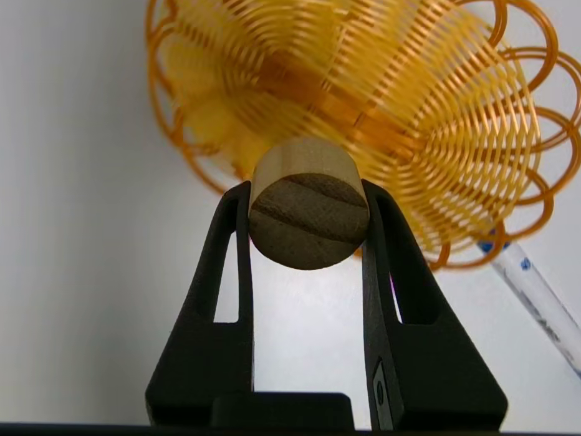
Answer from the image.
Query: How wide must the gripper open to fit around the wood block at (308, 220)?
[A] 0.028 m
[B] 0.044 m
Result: A
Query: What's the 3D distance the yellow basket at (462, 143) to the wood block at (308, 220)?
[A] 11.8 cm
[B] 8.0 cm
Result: A
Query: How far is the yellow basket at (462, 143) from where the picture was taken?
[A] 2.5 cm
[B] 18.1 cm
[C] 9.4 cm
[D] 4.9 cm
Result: B
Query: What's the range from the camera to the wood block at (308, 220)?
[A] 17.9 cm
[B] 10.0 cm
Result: B
